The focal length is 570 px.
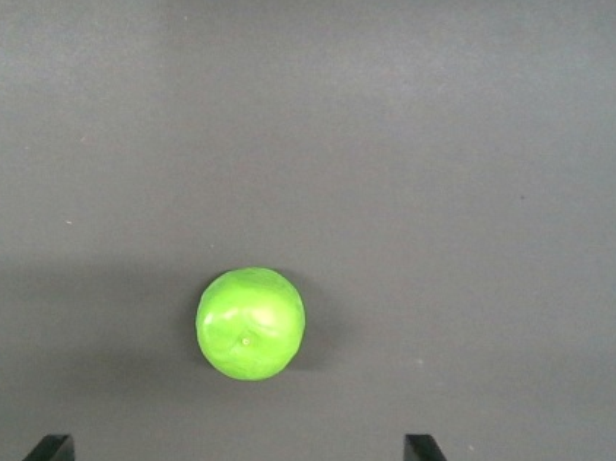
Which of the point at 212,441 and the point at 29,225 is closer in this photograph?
the point at 29,225

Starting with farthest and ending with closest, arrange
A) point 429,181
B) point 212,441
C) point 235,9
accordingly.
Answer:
point 212,441
point 429,181
point 235,9

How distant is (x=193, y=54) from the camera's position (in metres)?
0.404

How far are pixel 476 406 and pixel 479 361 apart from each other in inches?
1.54

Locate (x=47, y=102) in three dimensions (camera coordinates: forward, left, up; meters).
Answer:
(0.406, 0.192, 0.094)

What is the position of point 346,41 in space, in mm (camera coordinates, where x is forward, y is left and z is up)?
(407, -26, 133)

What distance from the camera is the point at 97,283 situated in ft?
1.411

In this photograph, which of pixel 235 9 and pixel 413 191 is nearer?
pixel 235 9

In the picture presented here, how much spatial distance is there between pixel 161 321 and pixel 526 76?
32.5 centimetres

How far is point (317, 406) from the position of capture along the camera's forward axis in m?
0.454

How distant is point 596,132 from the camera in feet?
1.392

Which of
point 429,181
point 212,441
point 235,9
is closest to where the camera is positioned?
point 235,9

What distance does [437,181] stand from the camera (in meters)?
0.426

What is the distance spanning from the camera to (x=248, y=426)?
0.456 metres

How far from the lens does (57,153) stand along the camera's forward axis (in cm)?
41.2

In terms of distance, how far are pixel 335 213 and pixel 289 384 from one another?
143mm

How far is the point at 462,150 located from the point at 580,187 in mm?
92

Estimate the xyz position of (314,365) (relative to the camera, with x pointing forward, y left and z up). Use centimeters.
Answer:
(44.8, -0.5, -10.8)

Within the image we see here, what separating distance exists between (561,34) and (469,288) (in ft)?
0.626

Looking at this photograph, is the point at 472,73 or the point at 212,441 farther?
the point at 212,441

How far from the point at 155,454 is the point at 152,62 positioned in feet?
1.032

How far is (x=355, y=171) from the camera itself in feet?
1.386

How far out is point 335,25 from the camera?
40.5 cm
